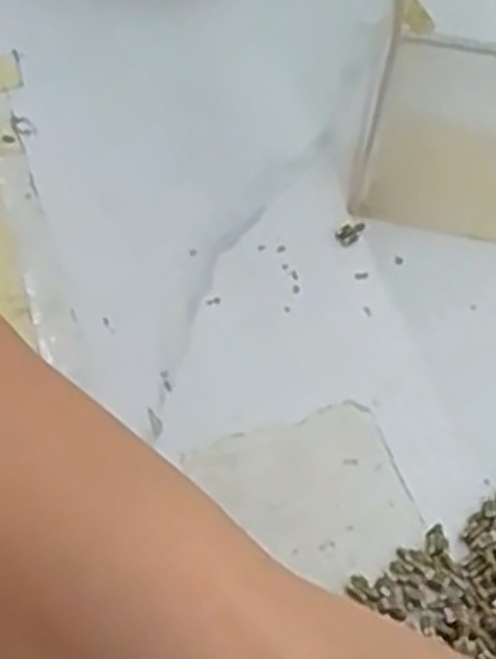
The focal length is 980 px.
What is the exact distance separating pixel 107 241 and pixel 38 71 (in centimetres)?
7.5

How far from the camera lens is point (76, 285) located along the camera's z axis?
29.0cm

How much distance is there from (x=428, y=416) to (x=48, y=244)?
12.3cm

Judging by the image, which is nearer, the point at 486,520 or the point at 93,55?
the point at 486,520

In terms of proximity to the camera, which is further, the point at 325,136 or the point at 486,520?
the point at 325,136

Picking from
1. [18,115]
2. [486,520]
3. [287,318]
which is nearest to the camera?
[486,520]

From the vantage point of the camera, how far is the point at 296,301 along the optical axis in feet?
0.964

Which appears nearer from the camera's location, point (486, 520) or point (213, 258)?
point (486, 520)

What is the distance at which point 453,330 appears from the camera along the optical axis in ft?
0.958

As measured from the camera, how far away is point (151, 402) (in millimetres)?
273

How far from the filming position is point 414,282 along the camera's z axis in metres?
0.300

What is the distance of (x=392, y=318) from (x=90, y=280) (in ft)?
0.296

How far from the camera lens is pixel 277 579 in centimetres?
15.5

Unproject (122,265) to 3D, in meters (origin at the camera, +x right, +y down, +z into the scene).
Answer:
(-0.038, -0.019, 0.294)

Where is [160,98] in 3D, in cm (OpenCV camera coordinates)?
(-3.0, -7.7, 33.1)

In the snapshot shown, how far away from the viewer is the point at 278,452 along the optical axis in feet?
0.882

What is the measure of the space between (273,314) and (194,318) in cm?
2.3

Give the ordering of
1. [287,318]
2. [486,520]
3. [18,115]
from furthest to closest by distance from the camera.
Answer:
1. [18,115]
2. [287,318]
3. [486,520]

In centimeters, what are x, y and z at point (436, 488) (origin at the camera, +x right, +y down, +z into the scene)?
(5.0, 4.3, 26.6)

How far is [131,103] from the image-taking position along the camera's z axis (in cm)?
32.9

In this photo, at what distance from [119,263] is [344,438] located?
8.5 cm

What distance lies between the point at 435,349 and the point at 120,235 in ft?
0.325

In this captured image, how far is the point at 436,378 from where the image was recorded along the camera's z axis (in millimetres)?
283
